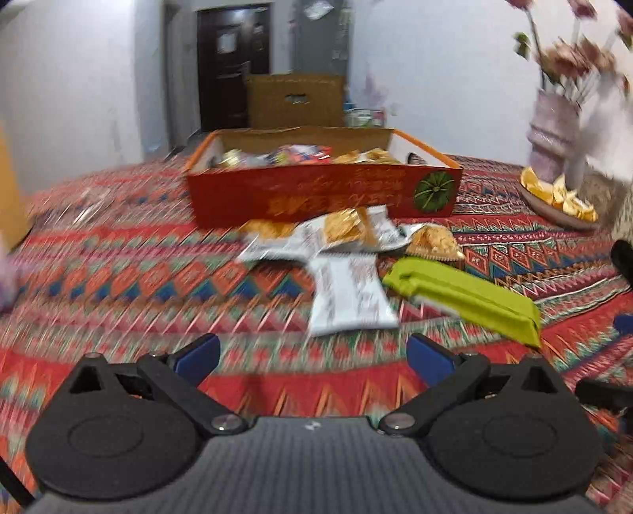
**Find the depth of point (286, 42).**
3.57 metres

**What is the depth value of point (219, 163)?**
0.42 metres

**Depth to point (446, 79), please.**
1.07 metres

